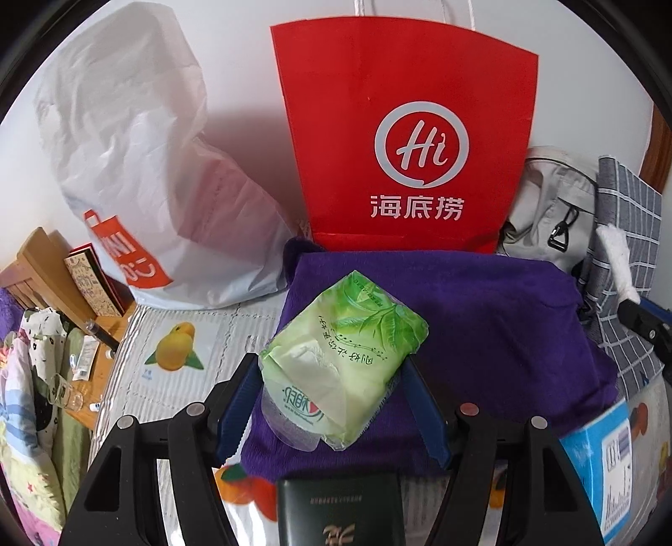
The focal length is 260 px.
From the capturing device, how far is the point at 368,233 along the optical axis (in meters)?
0.272

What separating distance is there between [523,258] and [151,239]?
394 mm

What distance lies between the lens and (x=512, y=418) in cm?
17.5

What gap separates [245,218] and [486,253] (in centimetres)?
27.3

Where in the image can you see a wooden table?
[97, 360]

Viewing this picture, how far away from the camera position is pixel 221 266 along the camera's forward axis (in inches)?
8.92

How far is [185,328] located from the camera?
0.272 metres

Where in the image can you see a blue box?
[600, 462]

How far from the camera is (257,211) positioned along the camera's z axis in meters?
0.237

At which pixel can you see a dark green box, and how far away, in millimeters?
[340,512], 112 millimeters

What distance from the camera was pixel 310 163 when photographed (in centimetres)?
21.2

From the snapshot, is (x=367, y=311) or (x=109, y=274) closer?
(x=367, y=311)

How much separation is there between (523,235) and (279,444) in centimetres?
36.1

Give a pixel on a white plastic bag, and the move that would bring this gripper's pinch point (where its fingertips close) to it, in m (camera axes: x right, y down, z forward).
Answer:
(139, 167), offset (-0.132, -0.120, -0.005)

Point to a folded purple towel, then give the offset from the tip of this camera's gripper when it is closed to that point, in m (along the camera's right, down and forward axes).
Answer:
(496,318), offset (0.182, -0.004, 0.113)

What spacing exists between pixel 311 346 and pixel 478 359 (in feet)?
0.642

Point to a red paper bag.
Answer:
(402, 139)

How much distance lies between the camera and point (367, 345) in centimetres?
11.1

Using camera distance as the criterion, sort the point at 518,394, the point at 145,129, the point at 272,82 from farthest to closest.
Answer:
the point at 272,82, the point at 518,394, the point at 145,129

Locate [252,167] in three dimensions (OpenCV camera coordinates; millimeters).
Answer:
(-102, -160, 294)

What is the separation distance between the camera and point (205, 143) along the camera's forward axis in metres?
0.185

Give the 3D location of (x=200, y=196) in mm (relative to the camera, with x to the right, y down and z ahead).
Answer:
(-102, -74, 174)

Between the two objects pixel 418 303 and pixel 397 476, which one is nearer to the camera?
pixel 397 476
